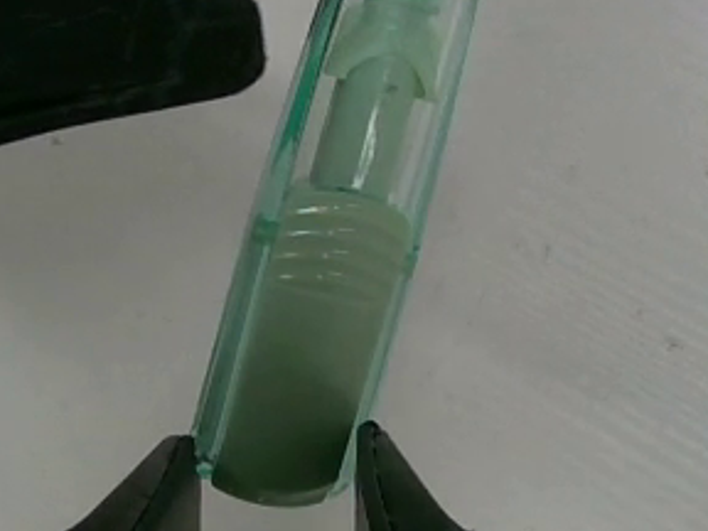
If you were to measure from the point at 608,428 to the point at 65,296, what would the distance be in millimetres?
149

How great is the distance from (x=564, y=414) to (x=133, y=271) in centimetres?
11.9

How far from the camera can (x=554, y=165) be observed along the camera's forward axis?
22.6 centimetres

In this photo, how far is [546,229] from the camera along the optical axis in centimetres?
22.7

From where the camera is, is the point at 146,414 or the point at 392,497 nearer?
the point at 392,497

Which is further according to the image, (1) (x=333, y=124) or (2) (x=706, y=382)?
(2) (x=706, y=382)

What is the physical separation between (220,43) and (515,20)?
0.118 m

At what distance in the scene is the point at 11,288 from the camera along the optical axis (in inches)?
10.83

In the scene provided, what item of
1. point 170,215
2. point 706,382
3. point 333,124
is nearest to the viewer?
point 333,124

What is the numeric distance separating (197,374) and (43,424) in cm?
5.3

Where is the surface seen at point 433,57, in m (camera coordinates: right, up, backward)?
(0.011, 0.029, -0.138)

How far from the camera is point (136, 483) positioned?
118 mm

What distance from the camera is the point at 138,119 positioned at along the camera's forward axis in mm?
260

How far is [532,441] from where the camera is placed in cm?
22.9

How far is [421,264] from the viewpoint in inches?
9.32

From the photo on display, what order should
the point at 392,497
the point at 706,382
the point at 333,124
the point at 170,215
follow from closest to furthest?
the point at 392,497, the point at 333,124, the point at 706,382, the point at 170,215

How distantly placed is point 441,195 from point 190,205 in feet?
0.220

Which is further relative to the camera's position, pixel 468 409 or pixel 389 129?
pixel 468 409

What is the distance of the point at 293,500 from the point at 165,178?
13.4cm

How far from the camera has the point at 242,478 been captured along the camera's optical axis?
142 mm

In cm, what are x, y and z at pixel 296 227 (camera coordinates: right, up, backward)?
(-0.8, 0.5, -13.7)

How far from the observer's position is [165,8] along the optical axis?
0.123m

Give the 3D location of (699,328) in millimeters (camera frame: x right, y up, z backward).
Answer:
(76, -14, -217)
